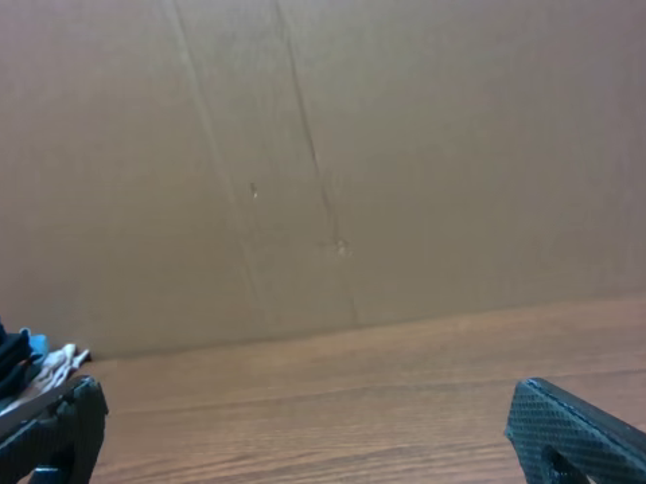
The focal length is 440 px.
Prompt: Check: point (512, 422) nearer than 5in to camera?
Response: Yes

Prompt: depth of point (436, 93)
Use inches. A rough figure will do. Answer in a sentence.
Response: It's 22in away.

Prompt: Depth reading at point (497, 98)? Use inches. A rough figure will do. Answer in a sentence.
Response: That's 21in.

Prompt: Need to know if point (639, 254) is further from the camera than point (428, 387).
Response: Yes

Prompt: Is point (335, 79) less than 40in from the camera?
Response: Yes

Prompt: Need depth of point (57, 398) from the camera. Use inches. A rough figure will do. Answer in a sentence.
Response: It's roughly 3in from the lens.

